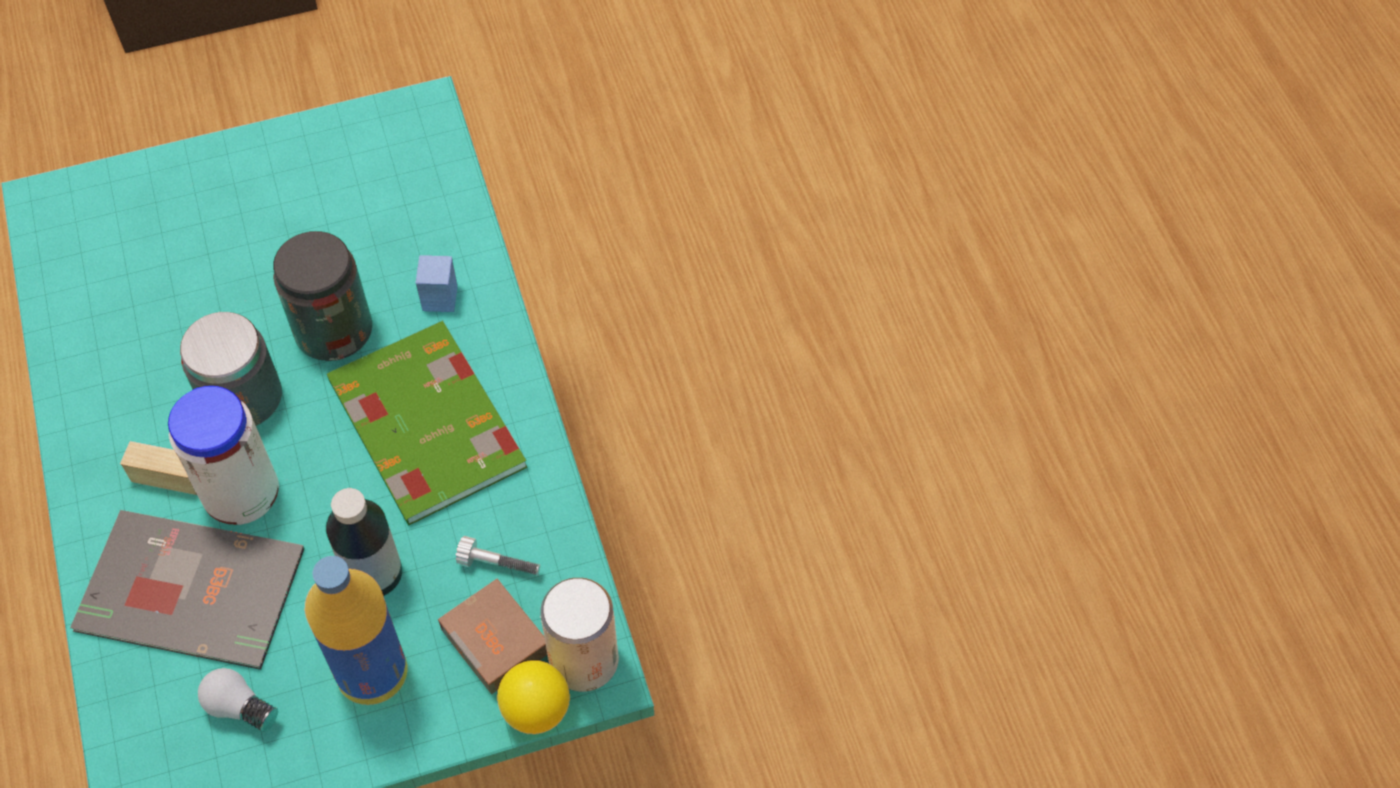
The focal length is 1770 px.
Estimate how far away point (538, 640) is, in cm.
168.5
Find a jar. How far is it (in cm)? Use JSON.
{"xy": [223, 455], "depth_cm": 166.6}
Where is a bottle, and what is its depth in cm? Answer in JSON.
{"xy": [355, 632], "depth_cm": 154.8}
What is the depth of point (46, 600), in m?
2.447
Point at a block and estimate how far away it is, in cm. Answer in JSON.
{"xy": [155, 468], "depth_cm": 176.9}
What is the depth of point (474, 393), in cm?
184.1
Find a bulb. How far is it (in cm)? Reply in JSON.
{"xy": [234, 699], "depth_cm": 164.3}
